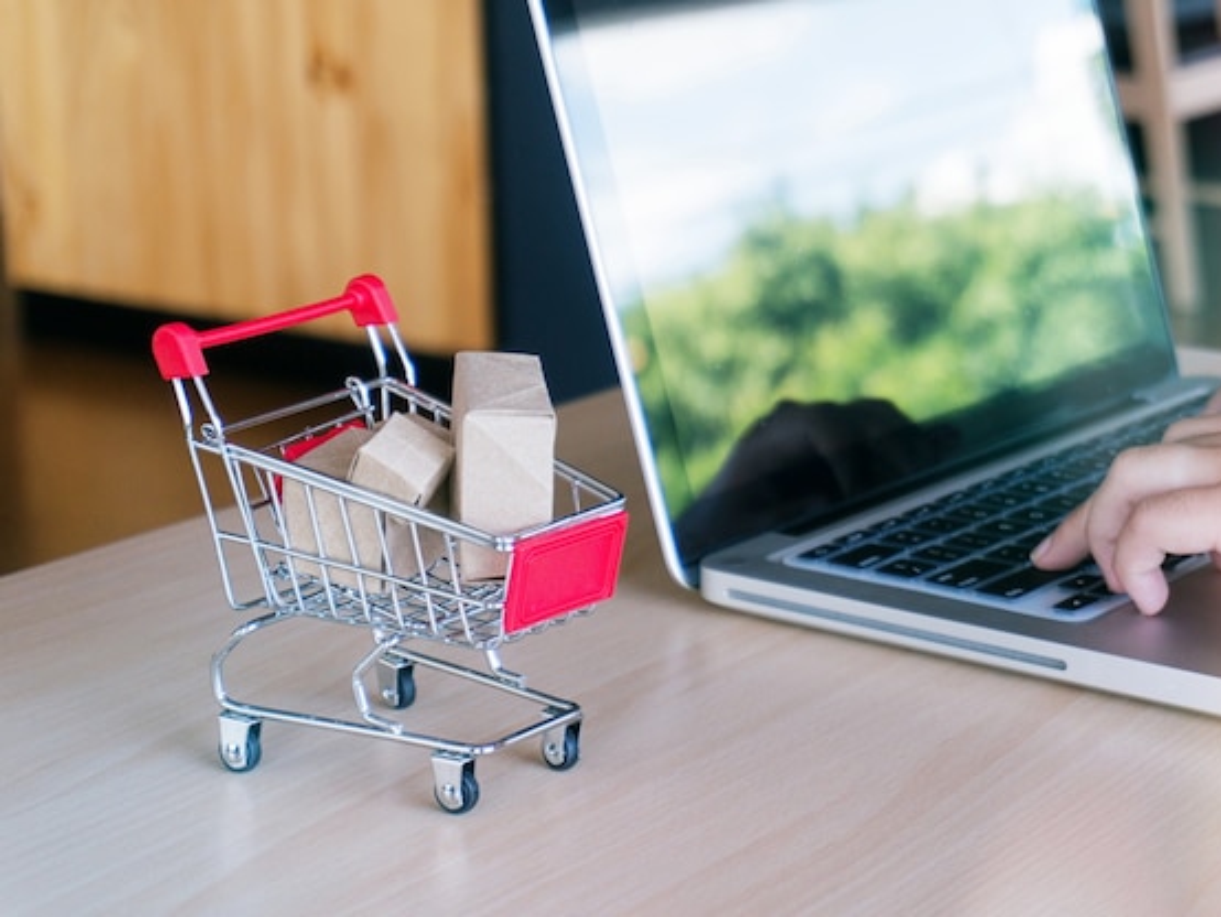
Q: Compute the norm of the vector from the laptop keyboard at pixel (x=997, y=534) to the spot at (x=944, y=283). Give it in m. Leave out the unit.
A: 0.174
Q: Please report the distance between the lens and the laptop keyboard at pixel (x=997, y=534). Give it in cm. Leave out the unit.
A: 126.7
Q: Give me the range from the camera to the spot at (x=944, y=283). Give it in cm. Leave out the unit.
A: 140.1
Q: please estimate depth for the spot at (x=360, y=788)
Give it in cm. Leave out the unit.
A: 105.9
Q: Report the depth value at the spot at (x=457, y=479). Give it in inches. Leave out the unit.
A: 40.7
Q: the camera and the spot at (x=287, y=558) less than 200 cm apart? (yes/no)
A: Yes.
